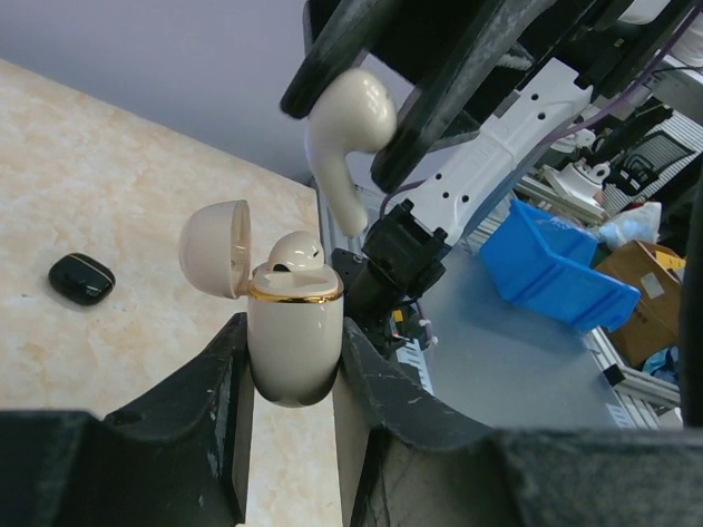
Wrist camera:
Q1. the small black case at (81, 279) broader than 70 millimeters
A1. Nope.

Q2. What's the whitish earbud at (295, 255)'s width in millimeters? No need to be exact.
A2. Around 12 millimeters.

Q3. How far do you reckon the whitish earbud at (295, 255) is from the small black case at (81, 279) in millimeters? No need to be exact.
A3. Around 367 millimeters.

